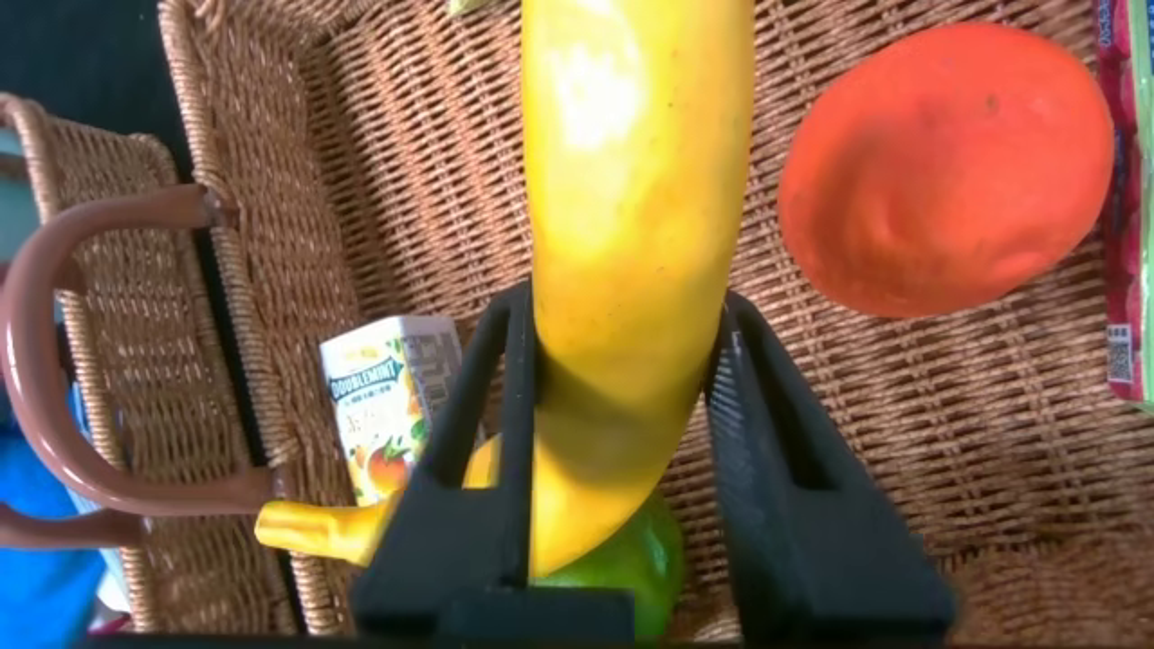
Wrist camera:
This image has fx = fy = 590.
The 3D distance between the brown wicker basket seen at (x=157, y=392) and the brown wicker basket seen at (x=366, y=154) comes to 143 millimeters.
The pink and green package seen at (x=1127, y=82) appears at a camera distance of 162 millimeters.
